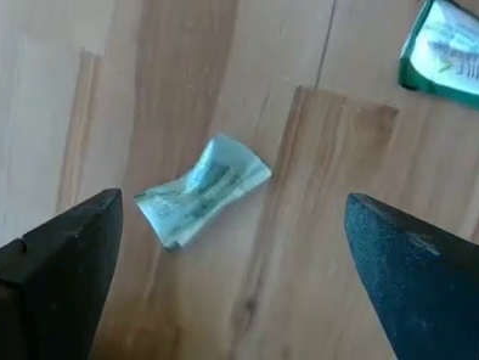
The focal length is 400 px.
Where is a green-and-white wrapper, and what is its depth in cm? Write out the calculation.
Pixel: (181, 203)
Edges: (152, 226), (251, 152)
Size in pixels = √((251 − 152)² + (226 − 152)²) = 124 px
True size ≈ 5.9 cm
Depth = focal length × true size ÷ size in pixels = 400 × 5.9 ÷ 124 = 19.0 cm
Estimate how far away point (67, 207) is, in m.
0.199
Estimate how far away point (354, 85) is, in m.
0.165
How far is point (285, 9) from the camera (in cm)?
16.5
